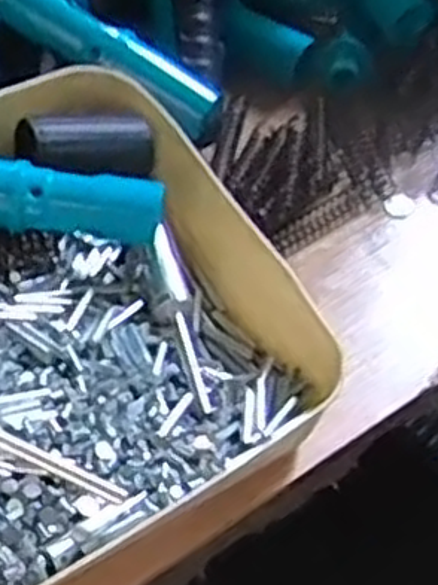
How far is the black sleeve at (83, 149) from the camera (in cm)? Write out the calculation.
Opposite edges: (14, 139), (154, 147)
Actual size ≈ 6.7 cm
Size in pixels = √((154 - 14)² + (147 - 139)²) = 140 px
Focal length ≈ 940 px
Depth = focal length · actual size / size in pixels = 940 · 6.7 / 140 = 45.0 cm
